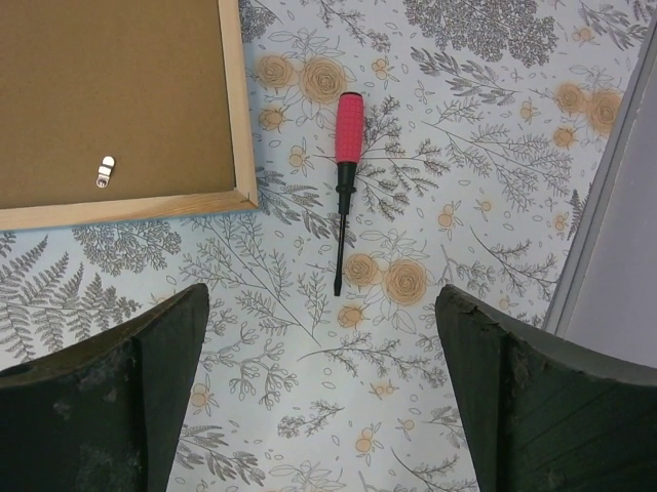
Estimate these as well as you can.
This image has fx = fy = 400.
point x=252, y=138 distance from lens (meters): 0.32
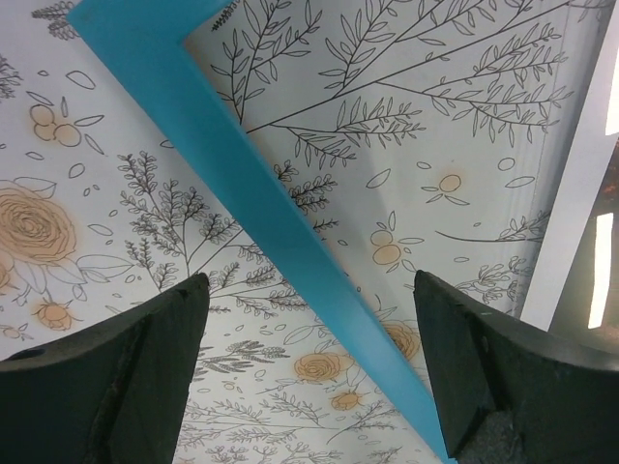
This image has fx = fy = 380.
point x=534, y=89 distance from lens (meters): 0.13
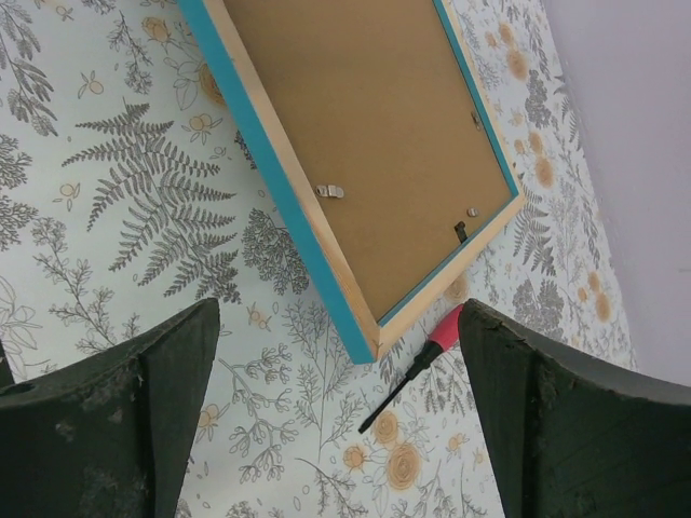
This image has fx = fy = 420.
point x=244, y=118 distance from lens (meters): 0.24
